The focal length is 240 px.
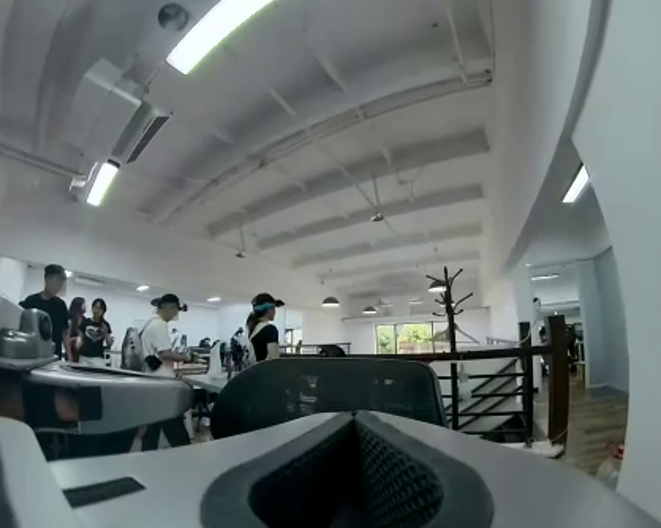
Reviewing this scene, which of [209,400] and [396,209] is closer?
[209,400]

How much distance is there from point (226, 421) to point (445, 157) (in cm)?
359.5

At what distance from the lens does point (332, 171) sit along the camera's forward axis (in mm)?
3766

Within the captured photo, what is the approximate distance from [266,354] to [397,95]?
2.659m

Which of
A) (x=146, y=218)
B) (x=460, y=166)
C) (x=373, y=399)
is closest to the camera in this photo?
(x=373, y=399)

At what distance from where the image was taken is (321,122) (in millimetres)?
2465

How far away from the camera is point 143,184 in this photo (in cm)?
337.2

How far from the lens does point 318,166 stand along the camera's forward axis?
3.625m

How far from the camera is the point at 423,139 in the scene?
296.0 cm

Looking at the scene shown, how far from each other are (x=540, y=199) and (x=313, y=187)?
3.266 meters

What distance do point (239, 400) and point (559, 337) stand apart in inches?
96.53

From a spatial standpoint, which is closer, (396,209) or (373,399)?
(373,399)

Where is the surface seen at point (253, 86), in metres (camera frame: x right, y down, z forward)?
(-0.783, -1.781, 2.125)

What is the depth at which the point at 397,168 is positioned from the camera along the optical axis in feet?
10.867

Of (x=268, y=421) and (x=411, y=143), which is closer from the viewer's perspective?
(x=268, y=421)

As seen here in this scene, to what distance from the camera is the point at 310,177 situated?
3899 millimetres

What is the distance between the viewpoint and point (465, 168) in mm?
3317

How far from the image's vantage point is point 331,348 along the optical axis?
1585 mm

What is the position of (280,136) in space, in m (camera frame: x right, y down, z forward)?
(-0.580, -1.460, 2.632)

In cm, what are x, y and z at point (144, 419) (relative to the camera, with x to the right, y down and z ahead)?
(-11.0, 8.5, 10.4)

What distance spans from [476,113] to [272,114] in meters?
2.350

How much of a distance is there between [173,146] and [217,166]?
64.8cm

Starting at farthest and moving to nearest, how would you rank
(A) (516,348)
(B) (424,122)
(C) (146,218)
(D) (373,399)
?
(C) (146,218) → (B) (424,122) → (A) (516,348) → (D) (373,399)
